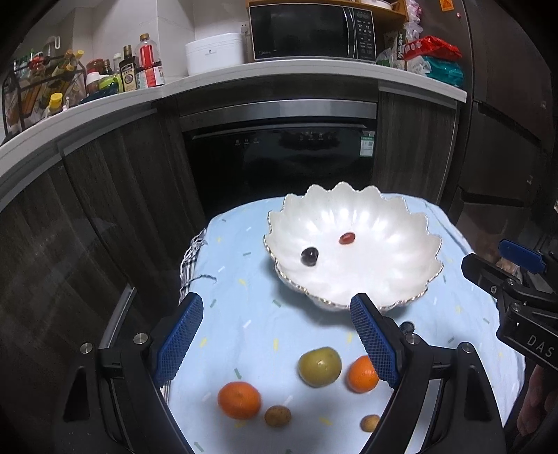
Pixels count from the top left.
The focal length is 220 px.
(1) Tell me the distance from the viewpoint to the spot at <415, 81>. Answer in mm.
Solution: about 375 millimeters
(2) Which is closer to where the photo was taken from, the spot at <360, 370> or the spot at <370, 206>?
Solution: the spot at <360, 370>
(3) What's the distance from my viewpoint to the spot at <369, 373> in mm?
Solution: about 170 millimeters
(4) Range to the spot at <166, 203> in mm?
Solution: about 564 millimeters
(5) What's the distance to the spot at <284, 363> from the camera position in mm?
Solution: about 222 millimeters
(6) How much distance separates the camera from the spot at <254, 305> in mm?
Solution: about 289 millimeters
